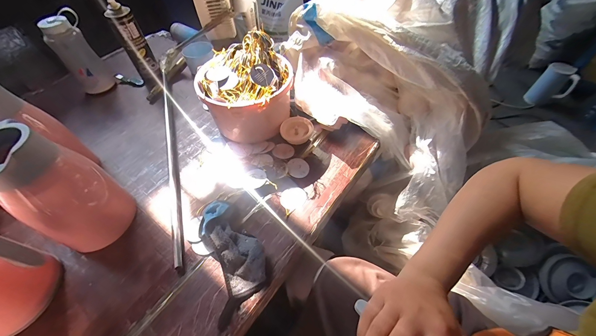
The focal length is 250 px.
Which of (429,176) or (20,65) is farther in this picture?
(20,65)

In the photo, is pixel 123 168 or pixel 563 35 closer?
pixel 123 168

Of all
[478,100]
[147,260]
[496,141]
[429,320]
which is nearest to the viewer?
[429,320]

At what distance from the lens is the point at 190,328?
0.398m

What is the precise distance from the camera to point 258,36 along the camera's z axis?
592 mm

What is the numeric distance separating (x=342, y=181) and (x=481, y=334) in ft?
1.098

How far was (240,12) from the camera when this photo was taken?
0.876 meters

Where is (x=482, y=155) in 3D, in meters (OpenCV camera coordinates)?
(0.455, -0.031, 0.622)

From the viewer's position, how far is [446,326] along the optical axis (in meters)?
0.250

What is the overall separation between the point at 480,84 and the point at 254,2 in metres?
0.751

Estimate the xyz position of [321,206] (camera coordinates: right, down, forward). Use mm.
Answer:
(49, 80, 521)

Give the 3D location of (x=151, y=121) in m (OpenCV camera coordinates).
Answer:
(-0.414, -0.131, 0.714)

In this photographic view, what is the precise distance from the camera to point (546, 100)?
66.59 inches

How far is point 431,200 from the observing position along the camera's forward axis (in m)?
0.609

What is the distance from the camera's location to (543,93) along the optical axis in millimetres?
1661

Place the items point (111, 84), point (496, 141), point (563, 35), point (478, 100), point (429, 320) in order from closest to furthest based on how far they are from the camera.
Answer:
1. point (429, 320)
2. point (478, 100)
3. point (496, 141)
4. point (111, 84)
5. point (563, 35)

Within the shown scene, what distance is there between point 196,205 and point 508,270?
0.864m

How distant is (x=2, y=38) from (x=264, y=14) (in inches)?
72.69

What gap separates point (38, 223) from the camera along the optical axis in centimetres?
40.3

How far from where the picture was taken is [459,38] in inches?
22.84

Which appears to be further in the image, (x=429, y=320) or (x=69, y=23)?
(x=69, y=23)

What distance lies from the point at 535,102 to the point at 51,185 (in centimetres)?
245.0

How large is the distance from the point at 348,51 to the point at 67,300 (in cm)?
80.7
